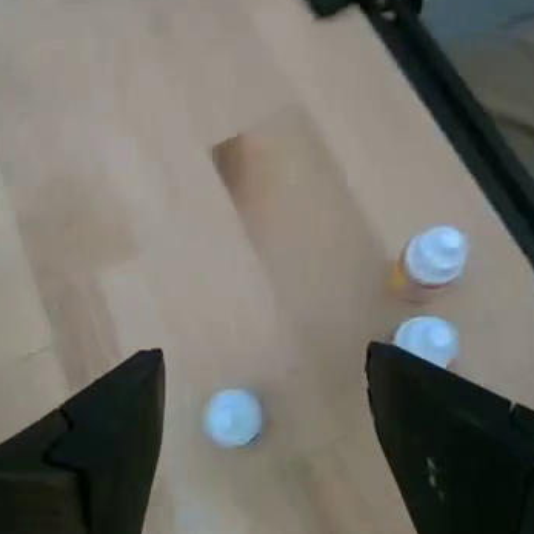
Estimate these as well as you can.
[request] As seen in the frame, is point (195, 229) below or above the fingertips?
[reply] Point (195, 229) appears above the fingertips in the frame.
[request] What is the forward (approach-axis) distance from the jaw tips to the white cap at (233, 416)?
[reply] 29 mm ahead.
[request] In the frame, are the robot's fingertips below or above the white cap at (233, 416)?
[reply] In the frame, the robot's fingertips are above the white cap at (233, 416).
